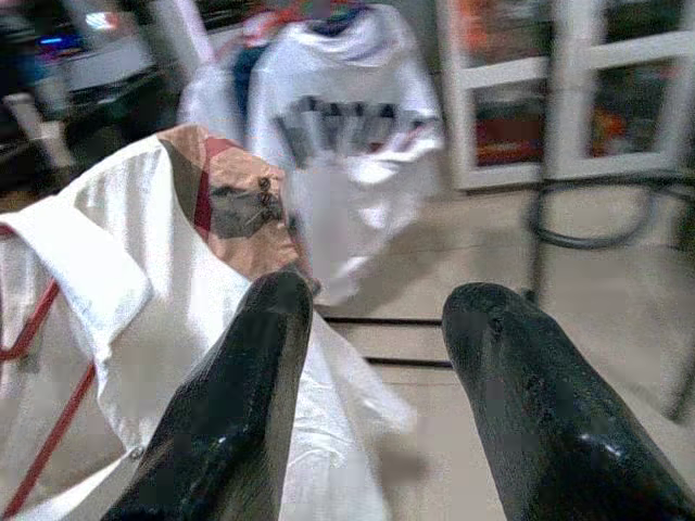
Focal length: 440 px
1. does pixel 47,332 exceed 10 cm in distance from the camera
Write 1 for yes and 0 for no.
1
2. Find which of pixel 351,267 and pixel 15,214 lies farther from the camera.
Pixel 351,267
3. Given pixel 412,92 and pixel 159,444, return the one farther from the camera.
Pixel 412,92
4. Distance of pixel 47,409 from camera < 20 cm? Write 1 for yes and 0 for no.
0
5. Pixel 430,121 — depth? Round it.
~92 cm
6. Between pixel 430,121 and pixel 412,92, how far is it? Round it.
~7 cm
